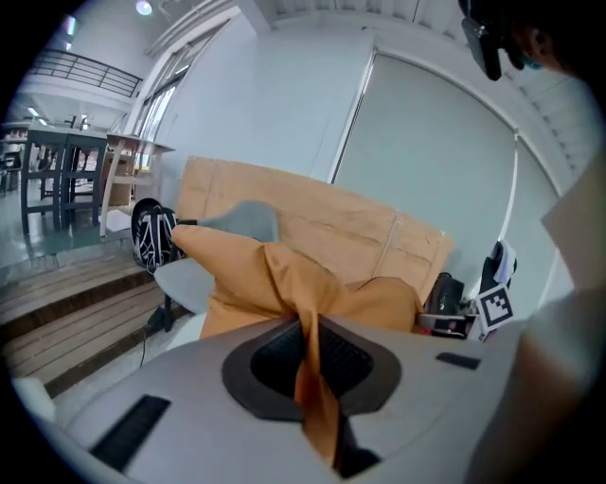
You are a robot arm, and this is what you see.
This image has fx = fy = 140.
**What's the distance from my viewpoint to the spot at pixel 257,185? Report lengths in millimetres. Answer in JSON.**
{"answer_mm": 821}

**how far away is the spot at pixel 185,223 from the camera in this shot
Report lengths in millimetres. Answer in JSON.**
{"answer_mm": 567}

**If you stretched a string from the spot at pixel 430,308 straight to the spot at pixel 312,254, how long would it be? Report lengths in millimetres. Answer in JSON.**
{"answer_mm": 976}

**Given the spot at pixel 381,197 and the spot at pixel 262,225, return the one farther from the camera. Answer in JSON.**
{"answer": "spot at pixel 381,197"}

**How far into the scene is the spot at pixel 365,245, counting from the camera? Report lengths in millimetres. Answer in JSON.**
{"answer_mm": 748}

